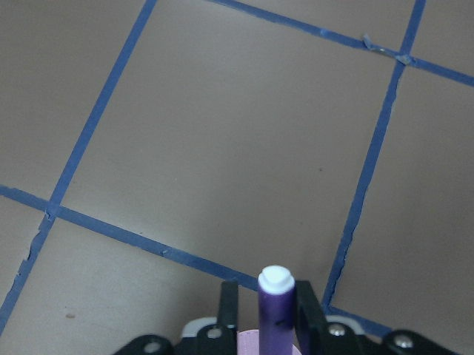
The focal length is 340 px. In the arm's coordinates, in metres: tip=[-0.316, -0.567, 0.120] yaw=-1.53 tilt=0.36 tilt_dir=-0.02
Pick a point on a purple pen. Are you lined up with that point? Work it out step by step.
Purple pen: pixel (275, 279)
Going straight down, the gripper lands at: (265, 301)
Gap right in the picture ≈ 0.003 m
Gap up in the picture ≈ 0.011 m
Picture right, in the arm's axes = (cos(yaw), sin(yaw)) = (cos(-1.53), sin(-1.53)) = (0.041, -0.999)
Picture up, in the arm's axes = (-sin(yaw), cos(yaw)) = (0.999, 0.041)
Move = gap right * picture right + gap up * picture up = 0.003 * (0.041, -0.999) + 0.011 * (0.999, 0.041) = (0.011, -0.003) m
New position = tip + move = (-0.316, -0.567) + (0.011, -0.003) = (-0.305, -0.570) m
Distance to move = sqrt(0.011^2 + (-0.003)^2) = 0.011 m
Lined up (within 0.02 m)? 0.011 < 0.02, so yes
